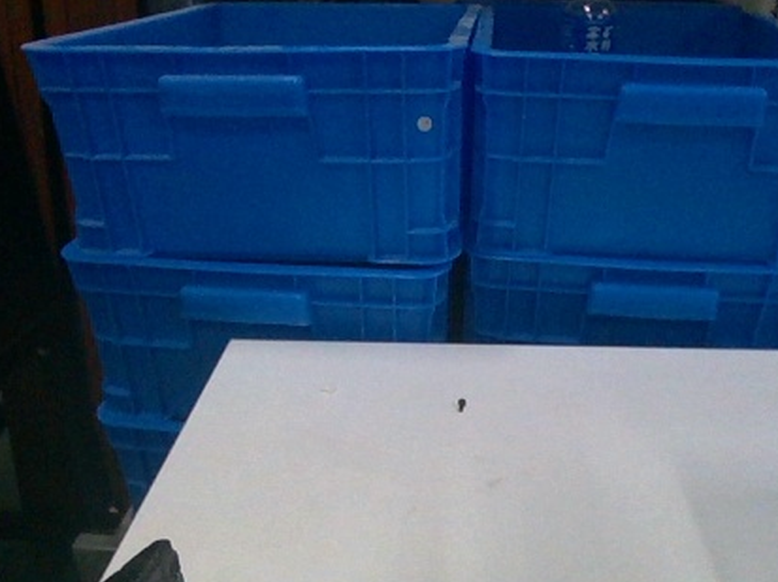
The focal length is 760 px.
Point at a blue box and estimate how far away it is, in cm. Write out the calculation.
Location: (257, 132)
Opposite edges: (58, 129), (461, 134)
Size in pixels = √((461 - 58)² + (134 - 129)²) = 403 px
Actual size ≈ 29.8 cm
Distance = focal length × actual size / size in pixels = 760 × 29.8 / 403 = 56.2 cm
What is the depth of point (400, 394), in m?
0.536
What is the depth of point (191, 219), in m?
0.582
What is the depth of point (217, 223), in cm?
58.1
